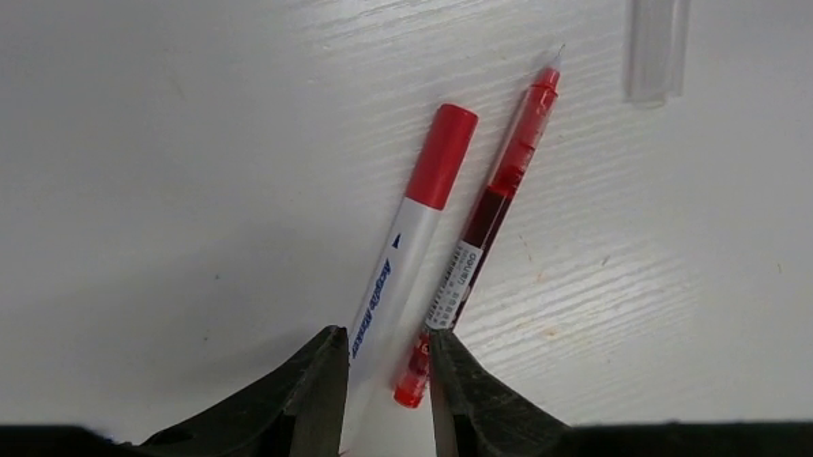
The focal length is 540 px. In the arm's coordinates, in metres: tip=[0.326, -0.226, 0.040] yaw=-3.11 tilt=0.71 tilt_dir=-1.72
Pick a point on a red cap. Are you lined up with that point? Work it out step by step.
Red cap: at (443, 158)
Where the gripper would land, going straight down: (378, 315)
Error right in the picture ≈ 0.020 m
Error up in the picture ≈ 0.049 m
Picture right, in the arm's axes = (cos(yaw), sin(yaw)) = (cos(-3.11), sin(-3.11)) = (-1.000, -0.032)
Picture up, in the arm's axes = (-sin(yaw), cos(yaw)) = (0.032, -1.000)
Move = error right · picture right + error up · picture up = 0.020 · (-1.000, -0.032) + 0.049 · (0.032, -1.000) = (-0.018, -0.050) m
Goal = tip + move = (0.326, -0.226) + (-0.018, -0.050) = (0.308, -0.276) m
Length of the move = √((-0.018)² + (-0.050)²) = 0.053 m
Lined up (within 0.02 m)? 0.053 ≥ 0.02, so no
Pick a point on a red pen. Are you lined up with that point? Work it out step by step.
Red pen: at (492, 210)
Where the gripper would land, going straight down: (378, 315)
Error right in the picture ≈ 0.035 m
Error up in the picture ≈ 0.034 m
Picture right, in the arm's axes = (cos(yaw), sin(yaw)) = (cos(-3.11), sin(-3.11)) = (-1.000, -0.032)
Picture up, in the arm's axes = (-sin(yaw), cos(yaw)) = (0.032, -1.000)
Move = error right · picture right + error up · picture up = 0.035 · (-1.000, -0.032) + 0.034 · (0.032, -1.000) = (-0.034, -0.035) m
Goal = tip + move = (0.326, -0.226) + (-0.034, -0.035) = (0.292, -0.261) m
Length of the move = √((-0.034)² + (-0.035)²) = 0.049 m
Lined up (within 0.02 m)? 0.049 ≥ 0.02, so no
